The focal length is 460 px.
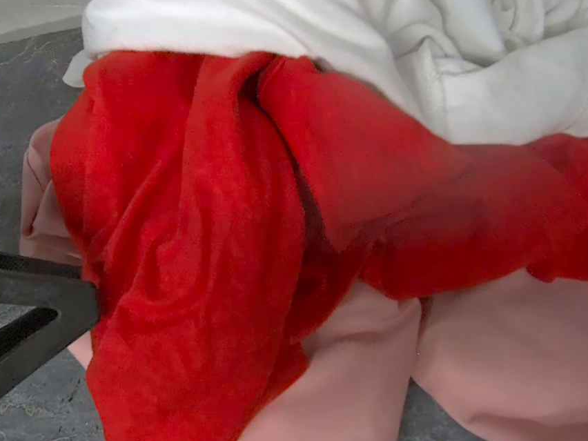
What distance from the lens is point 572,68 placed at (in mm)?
210

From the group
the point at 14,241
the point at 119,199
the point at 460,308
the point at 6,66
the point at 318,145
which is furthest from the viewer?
the point at 6,66

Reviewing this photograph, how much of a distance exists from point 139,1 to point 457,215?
0.544 ft

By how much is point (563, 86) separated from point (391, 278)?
0.352 feet

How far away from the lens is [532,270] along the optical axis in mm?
217

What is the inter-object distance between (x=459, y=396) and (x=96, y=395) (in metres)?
0.162

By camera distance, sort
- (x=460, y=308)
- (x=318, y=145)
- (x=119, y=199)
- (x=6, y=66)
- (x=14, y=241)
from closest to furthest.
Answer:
(x=318, y=145), (x=119, y=199), (x=460, y=308), (x=14, y=241), (x=6, y=66)

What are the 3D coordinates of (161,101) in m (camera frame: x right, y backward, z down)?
(-0.061, -0.204, -0.050)

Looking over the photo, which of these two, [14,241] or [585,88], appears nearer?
[585,88]

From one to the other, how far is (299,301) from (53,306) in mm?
94

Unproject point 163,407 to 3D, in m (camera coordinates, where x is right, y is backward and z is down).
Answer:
(-0.051, -0.176, 0.068)

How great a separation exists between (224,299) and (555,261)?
148 mm

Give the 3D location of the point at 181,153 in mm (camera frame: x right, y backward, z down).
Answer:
(-51, -201, -28)

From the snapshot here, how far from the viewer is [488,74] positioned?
0.202 m

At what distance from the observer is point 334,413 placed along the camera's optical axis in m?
0.195

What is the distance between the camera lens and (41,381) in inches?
11.58

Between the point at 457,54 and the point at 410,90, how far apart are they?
35 mm

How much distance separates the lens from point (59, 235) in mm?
240

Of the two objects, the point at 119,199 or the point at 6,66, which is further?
the point at 6,66

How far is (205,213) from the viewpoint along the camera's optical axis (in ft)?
0.544

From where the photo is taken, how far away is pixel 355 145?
0.174 m

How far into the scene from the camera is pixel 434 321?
21.7cm

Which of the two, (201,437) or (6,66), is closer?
(201,437)
